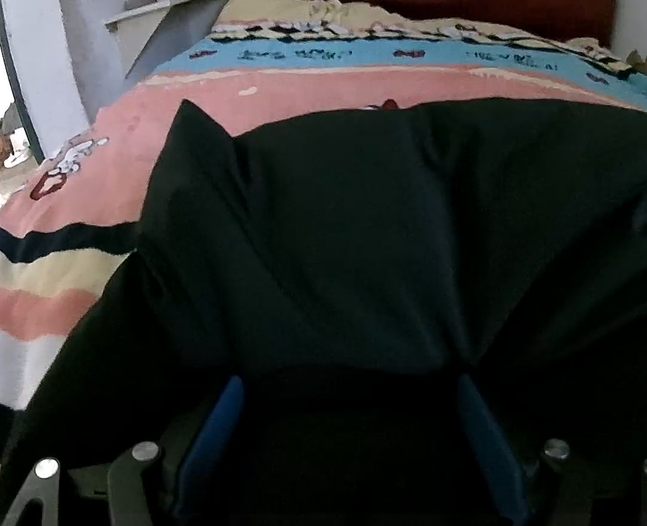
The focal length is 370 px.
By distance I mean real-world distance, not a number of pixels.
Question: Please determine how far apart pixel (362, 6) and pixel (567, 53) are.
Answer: Looks like 659 mm.

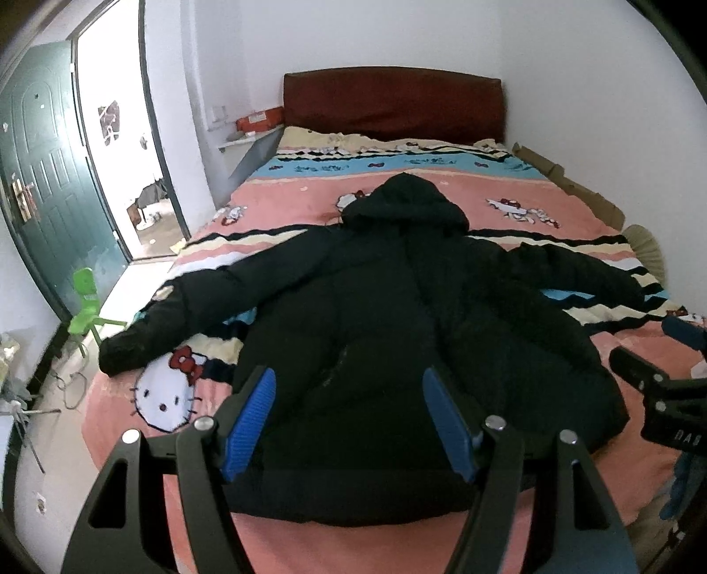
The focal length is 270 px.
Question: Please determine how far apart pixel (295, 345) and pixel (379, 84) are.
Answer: Looks like 1675 mm.

